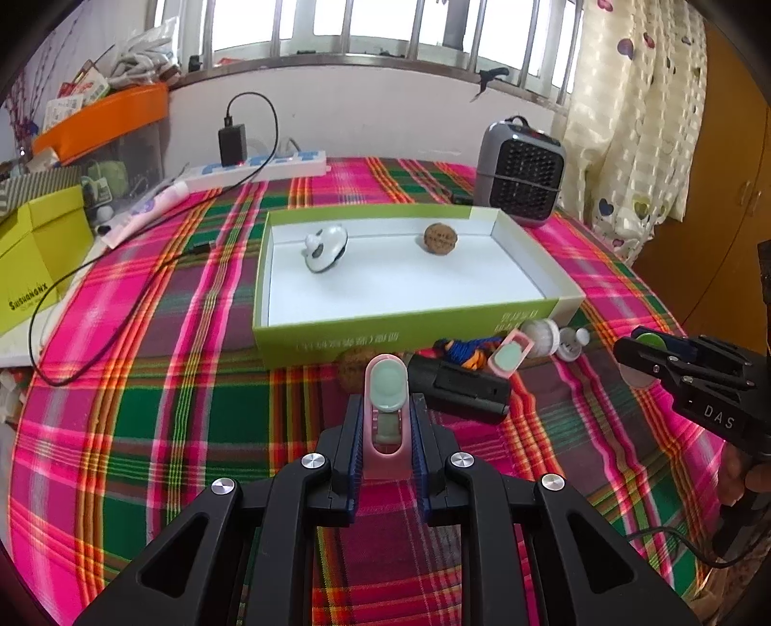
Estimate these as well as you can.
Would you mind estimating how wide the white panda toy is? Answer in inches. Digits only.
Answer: 1.6
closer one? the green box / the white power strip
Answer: green box
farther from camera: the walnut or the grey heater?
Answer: grey heater
